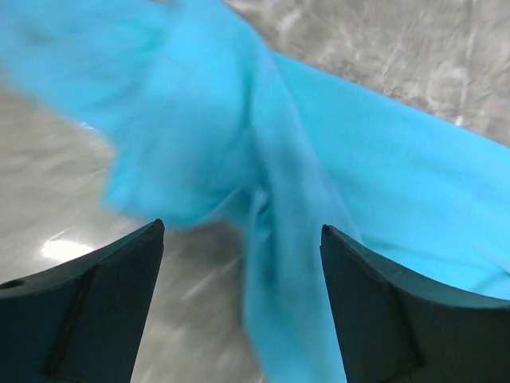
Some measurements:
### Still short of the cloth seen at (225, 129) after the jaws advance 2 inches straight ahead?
yep

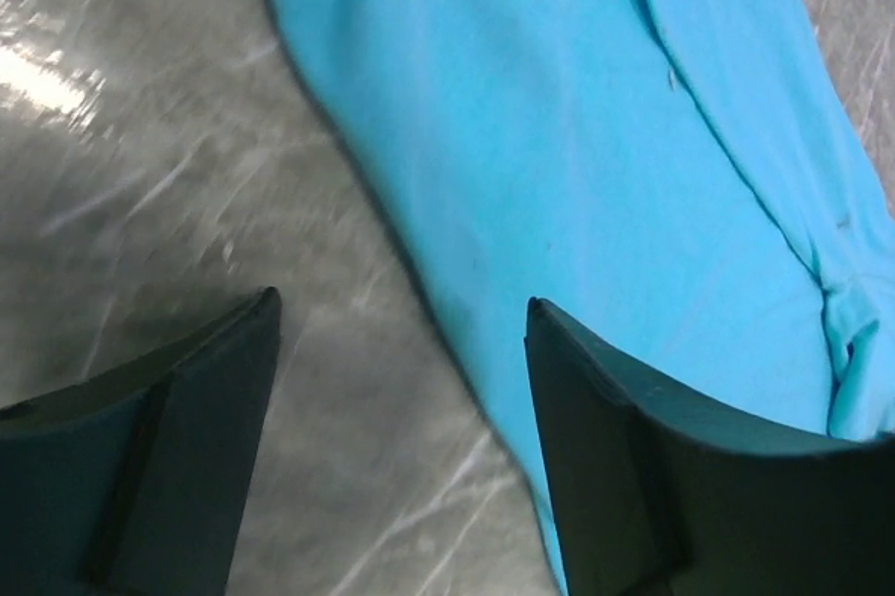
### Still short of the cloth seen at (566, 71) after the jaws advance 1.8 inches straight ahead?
yep

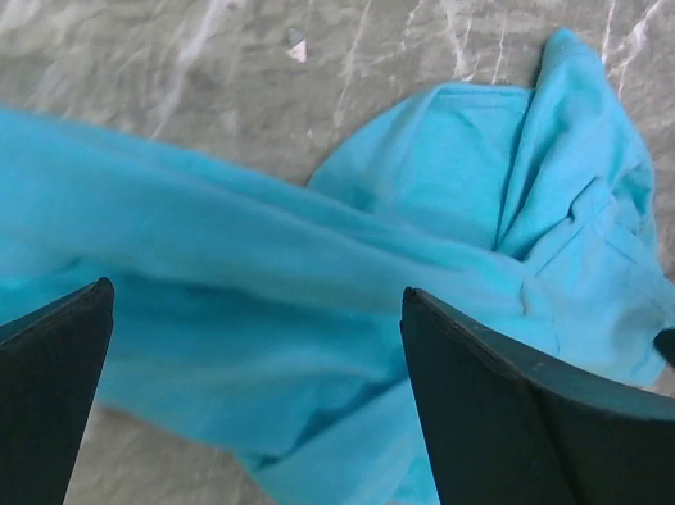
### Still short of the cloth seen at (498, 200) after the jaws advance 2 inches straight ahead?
yep

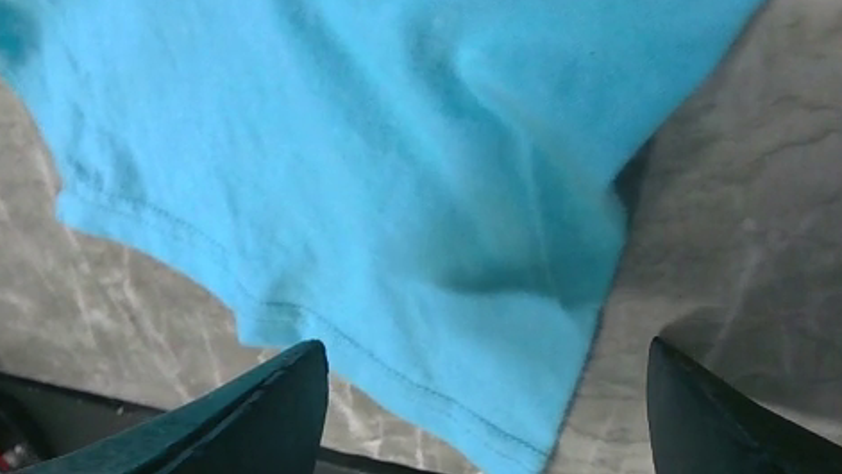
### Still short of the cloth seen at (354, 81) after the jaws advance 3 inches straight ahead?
nope

